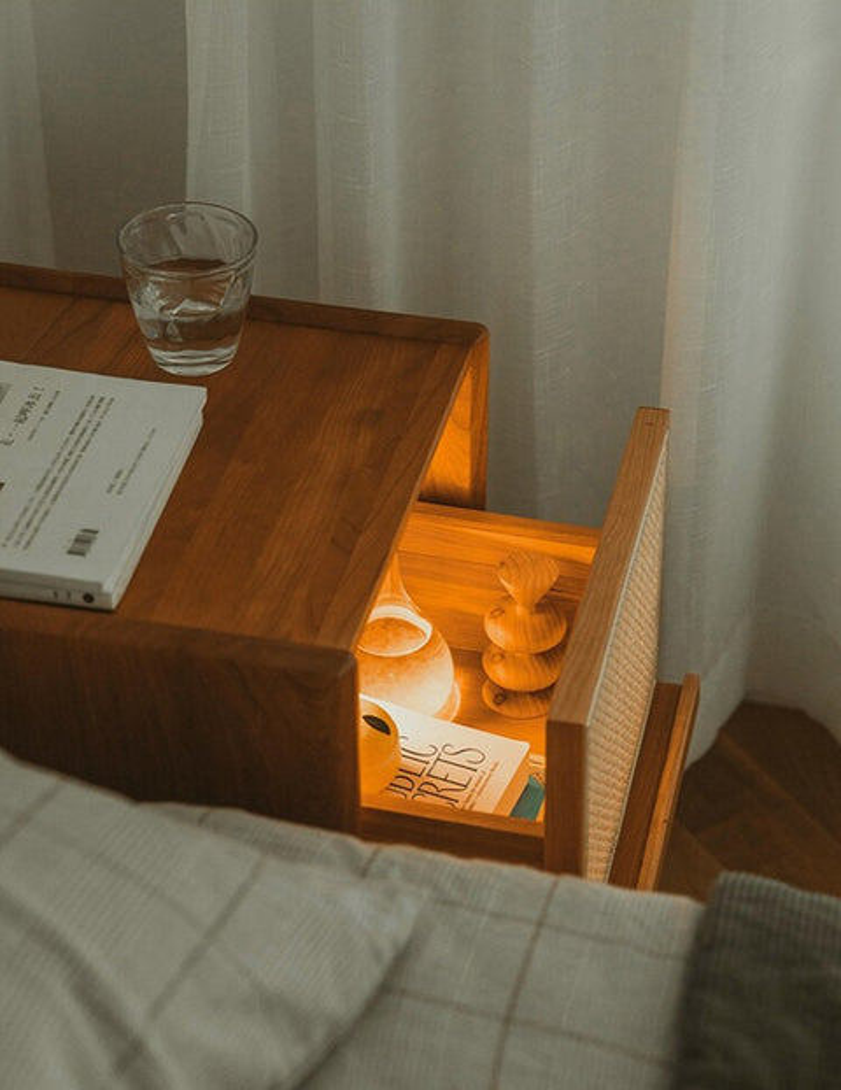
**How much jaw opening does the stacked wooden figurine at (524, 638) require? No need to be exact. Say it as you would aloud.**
Five centimetres

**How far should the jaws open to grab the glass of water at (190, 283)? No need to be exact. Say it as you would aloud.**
Seven centimetres

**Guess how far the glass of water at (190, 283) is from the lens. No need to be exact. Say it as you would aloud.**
One hundred forty-seven centimetres

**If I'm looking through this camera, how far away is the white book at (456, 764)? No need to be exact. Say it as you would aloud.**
One hundred fifty-two centimetres

